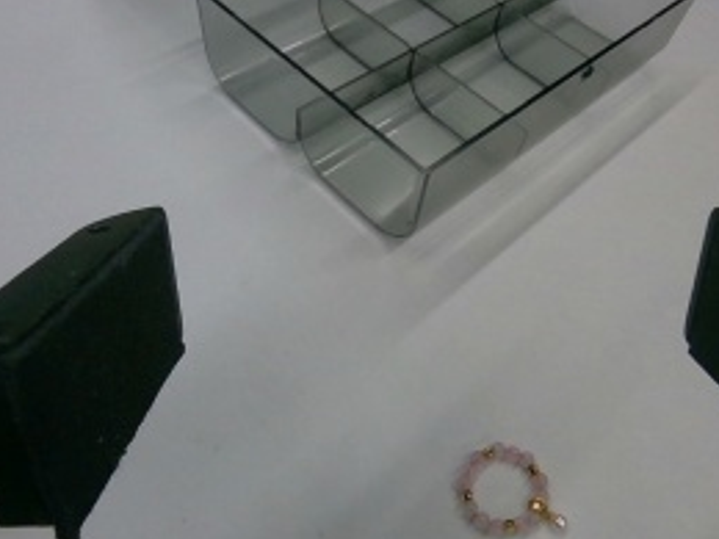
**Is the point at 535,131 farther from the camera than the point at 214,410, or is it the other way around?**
the point at 535,131

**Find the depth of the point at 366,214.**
about 22.6 centimetres

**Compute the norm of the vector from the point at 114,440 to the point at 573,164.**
about 22.5 centimetres

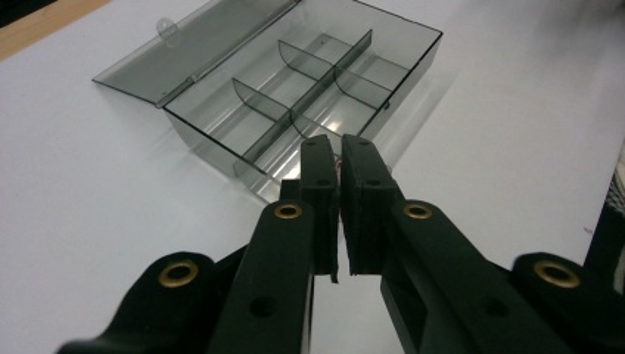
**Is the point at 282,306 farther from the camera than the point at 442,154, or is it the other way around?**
the point at 442,154

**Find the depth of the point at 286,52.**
about 28.5 centimetres

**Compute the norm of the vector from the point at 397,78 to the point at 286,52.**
about 10.2 centimetres

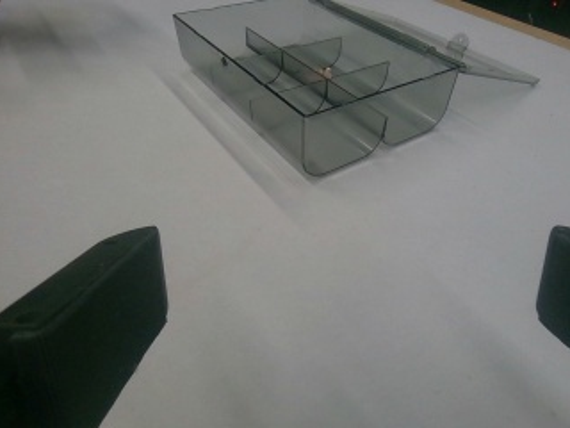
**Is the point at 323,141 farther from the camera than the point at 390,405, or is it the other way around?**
the point at 323,141

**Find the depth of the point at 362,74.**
about 28.5 centimetres

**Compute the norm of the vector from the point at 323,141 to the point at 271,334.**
about 10.9 centimetres

